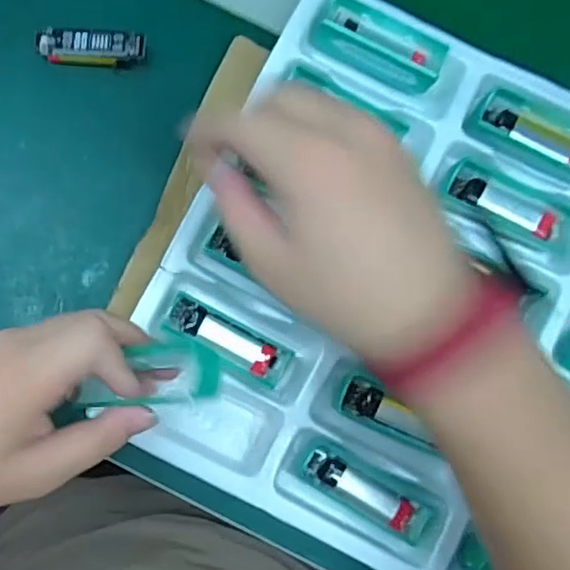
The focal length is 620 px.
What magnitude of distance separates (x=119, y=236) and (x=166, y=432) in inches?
5.12

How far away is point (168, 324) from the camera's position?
372mm

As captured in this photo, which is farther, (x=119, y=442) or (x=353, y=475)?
(x=353, y=475)

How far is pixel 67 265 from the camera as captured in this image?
0.38m

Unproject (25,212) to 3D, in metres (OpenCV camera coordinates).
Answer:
(-0.171, -0.048, 0.380)

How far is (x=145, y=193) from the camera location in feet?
1.30

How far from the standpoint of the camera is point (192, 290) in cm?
37.7

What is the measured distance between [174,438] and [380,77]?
0.856 ft

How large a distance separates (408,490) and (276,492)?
81 millimetres

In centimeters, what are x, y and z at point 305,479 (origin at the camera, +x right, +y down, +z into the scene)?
(0.9, 12.0, 38.2)

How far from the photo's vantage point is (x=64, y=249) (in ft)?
1.25

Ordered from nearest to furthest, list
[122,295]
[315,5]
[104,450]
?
[104,450]
[122,295]
[315,5]

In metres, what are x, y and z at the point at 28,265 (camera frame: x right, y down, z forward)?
(-0.168, -0.013, 0.377)

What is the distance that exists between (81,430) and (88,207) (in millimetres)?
171

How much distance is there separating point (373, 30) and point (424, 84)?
4.6 cm

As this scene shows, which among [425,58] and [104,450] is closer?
[104,450]

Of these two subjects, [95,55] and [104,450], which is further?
[95,55]

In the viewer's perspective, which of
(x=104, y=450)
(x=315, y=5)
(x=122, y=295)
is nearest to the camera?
(x=104, y=450)

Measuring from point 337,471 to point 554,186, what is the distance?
21.9 centimetres

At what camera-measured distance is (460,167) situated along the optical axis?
0.42m

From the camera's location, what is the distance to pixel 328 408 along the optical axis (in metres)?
0.39

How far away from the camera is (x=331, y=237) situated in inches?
10.18

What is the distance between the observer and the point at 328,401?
38.9cm
